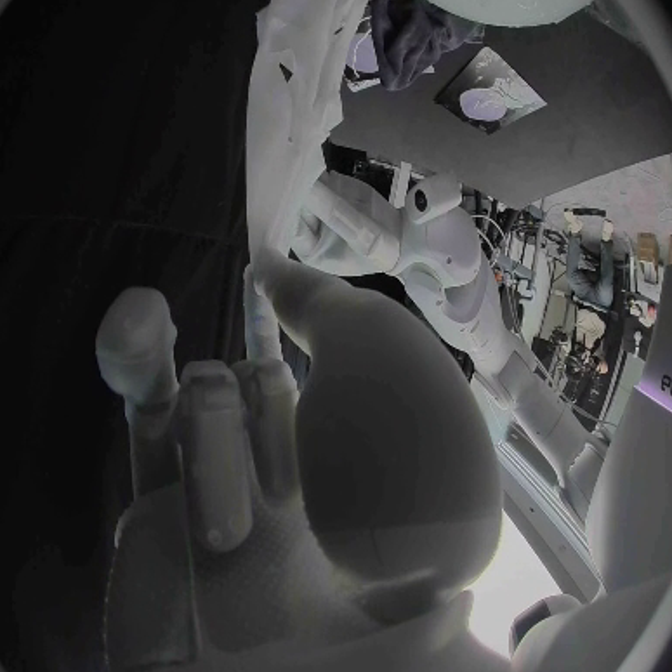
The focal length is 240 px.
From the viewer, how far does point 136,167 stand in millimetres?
289

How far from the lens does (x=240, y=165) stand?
2.104 ft

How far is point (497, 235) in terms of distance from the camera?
0.693 metres

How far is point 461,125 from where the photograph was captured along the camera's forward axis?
37.1 cm

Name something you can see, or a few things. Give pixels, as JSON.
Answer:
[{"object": "mask", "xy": [306, 54]}]

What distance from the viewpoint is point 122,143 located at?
24.1cm

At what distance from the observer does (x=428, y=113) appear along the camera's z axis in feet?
1.251

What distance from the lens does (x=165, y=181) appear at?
37.4cm
